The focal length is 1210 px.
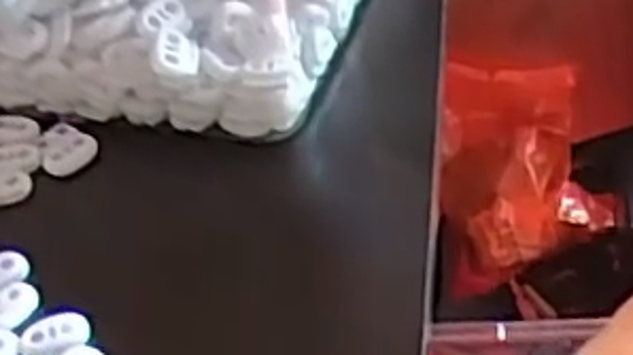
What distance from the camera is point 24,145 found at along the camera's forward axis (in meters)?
0.49

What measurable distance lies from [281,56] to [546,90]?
0.36 metres

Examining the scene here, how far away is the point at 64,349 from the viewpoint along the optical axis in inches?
15.94

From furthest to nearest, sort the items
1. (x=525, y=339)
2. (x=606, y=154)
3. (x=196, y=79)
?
(x=606, y=154) > (x=525, y=339) > (x=196, y=79)

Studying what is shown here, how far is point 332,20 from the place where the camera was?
49.5 centimetres

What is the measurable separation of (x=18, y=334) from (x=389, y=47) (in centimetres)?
20.7

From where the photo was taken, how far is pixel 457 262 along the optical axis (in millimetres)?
790

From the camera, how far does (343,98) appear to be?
0.49m

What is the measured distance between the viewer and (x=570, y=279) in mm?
785

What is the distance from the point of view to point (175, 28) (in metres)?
0.47

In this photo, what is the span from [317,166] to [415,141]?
0.174 feet

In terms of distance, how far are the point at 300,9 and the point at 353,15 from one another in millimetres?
44

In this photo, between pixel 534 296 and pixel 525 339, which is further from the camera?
pixel 534 296

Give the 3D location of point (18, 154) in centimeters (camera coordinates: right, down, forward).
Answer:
(-11.7, -0.9, 48.6)

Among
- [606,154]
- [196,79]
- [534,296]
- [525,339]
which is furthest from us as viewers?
[606,154]

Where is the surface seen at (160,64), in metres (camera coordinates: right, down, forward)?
(-0.059, -0.042, 0.462)

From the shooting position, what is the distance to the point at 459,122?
80.5 cm

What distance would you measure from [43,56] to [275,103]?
0.10 meters

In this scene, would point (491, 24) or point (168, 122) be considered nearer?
point (168, 122)

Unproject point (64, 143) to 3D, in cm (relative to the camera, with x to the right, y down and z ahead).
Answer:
(-9.9, -1.3, 48.7)

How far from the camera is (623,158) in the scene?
833 mm

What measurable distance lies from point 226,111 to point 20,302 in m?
0.10

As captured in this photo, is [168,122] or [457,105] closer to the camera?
[168,122]
